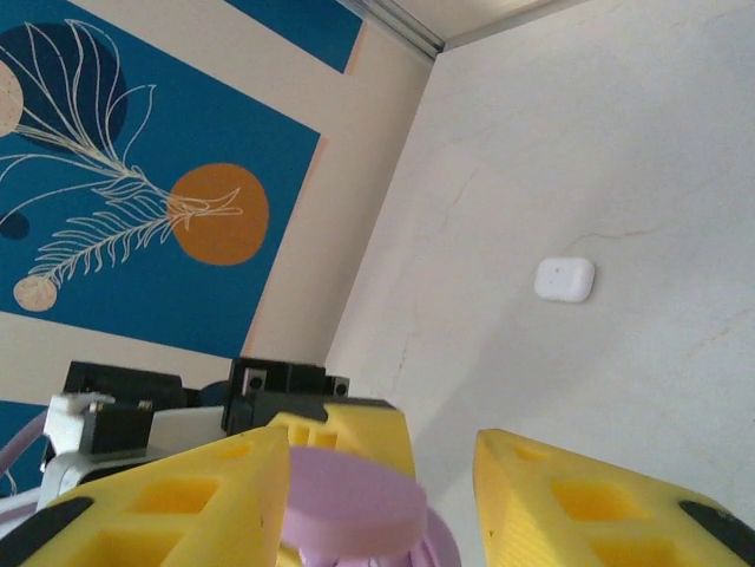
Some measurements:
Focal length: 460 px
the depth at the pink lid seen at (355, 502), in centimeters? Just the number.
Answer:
11
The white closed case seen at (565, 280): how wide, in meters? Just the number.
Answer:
0.06
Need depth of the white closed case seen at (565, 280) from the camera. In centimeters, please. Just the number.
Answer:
45
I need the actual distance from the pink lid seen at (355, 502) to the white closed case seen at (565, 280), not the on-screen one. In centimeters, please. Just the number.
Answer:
39
